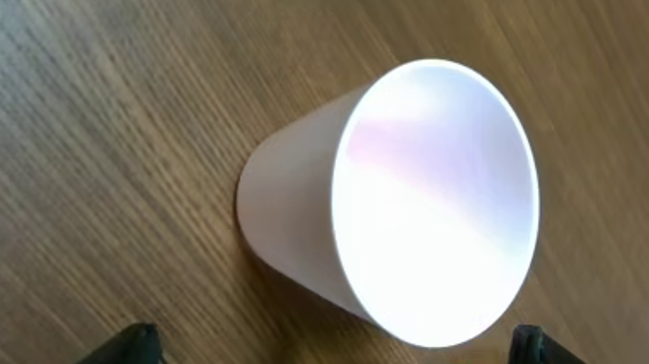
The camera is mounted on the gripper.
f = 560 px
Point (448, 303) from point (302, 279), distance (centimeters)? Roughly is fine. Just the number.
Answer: 5
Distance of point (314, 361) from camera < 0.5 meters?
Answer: Yes
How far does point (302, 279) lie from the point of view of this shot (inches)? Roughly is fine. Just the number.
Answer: 7
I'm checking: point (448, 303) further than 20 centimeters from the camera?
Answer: No
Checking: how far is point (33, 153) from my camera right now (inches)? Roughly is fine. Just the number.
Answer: 7
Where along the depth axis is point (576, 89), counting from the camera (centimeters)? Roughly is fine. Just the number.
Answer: 32
